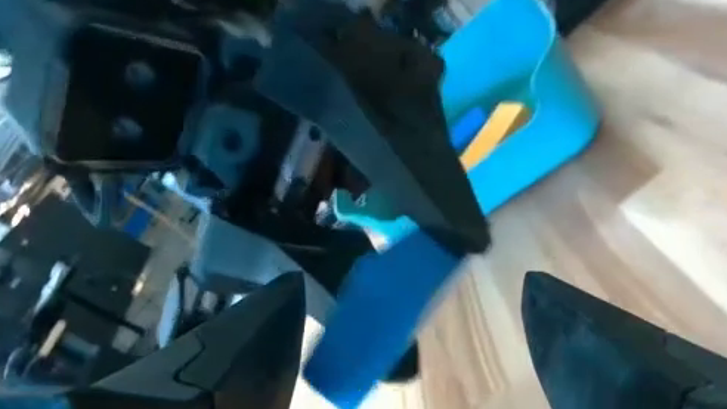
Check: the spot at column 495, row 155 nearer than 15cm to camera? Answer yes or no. no
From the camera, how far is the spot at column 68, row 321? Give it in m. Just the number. 3.656
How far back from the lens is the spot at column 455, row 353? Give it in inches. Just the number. 11.9
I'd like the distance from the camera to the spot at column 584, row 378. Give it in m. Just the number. 0.080
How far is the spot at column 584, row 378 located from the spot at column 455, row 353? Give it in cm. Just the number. 23.3
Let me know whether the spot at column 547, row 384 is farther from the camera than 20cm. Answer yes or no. no
